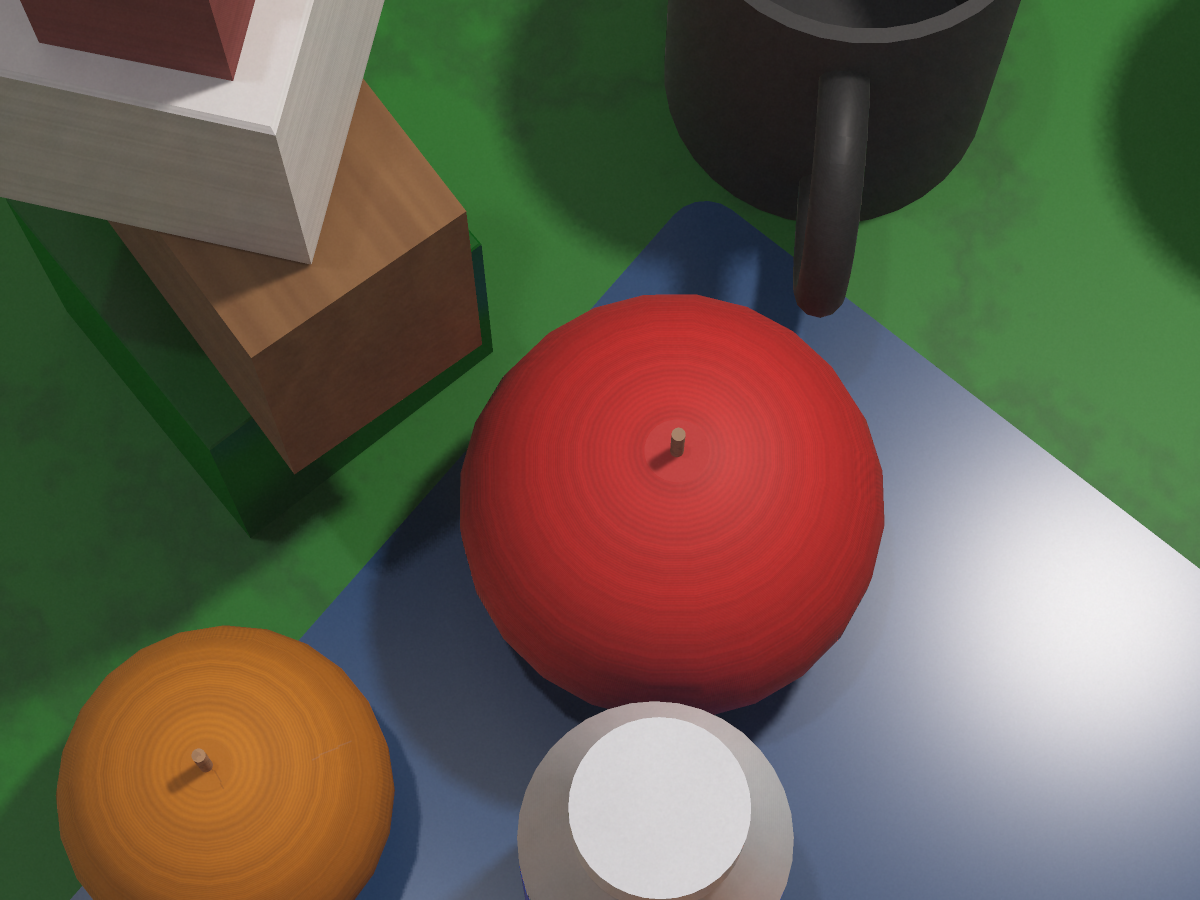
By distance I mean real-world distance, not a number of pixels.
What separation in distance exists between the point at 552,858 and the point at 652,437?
0.263ft

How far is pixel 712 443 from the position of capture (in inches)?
19.85

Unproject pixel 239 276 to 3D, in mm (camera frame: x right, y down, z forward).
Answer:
(-59, -28, 453)

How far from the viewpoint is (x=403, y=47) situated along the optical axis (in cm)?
61.0

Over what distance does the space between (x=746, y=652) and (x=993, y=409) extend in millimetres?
104

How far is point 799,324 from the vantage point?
59.1 centimetres

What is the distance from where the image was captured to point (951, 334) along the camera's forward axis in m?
0.591

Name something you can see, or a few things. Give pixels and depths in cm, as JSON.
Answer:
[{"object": "bottle", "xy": [655, 812], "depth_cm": 45.4}]

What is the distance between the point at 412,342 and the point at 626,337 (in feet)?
0.146

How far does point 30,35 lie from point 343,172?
0.069 metres

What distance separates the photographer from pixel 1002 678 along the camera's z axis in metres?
0.569

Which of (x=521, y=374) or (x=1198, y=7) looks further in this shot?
(x=1198, y=7)

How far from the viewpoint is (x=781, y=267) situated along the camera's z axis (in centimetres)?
59.5

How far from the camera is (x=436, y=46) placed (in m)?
0.610

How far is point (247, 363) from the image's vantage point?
0.460m

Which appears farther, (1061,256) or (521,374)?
(1061,256)

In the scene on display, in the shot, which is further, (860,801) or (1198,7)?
(1198,7)

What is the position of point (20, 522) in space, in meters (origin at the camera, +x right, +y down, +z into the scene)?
(-0.121, 0.015, 0.579)
